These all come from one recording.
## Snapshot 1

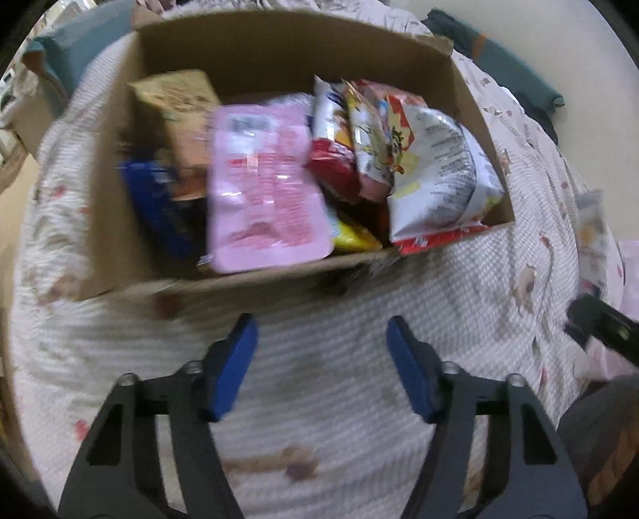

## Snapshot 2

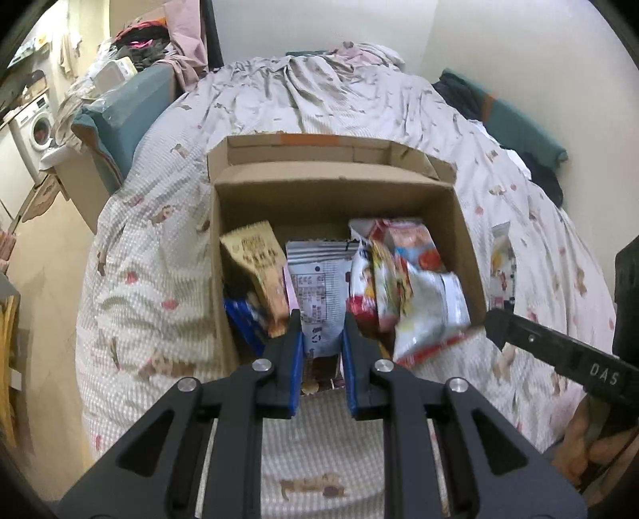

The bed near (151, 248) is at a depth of 31 centimetres.
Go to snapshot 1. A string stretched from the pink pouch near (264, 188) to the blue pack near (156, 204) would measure 7 centimetres.
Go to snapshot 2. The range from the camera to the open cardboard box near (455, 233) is 28 centimetres.
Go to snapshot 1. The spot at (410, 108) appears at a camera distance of 12 centimetres.
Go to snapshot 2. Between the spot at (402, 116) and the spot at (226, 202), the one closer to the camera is the spot at (226, 202).
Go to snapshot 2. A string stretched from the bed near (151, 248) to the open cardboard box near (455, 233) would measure 43 centimetres.
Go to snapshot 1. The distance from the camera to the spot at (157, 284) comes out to 8 centimetres.
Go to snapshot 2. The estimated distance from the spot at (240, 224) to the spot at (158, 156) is 31 centimetres.
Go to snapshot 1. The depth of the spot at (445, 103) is 19 centimetres.
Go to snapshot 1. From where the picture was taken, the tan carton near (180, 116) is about 11 centimetres away.
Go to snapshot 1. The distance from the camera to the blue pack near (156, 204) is 12 centimetres.
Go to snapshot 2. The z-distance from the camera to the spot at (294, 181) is 22 centimetres.
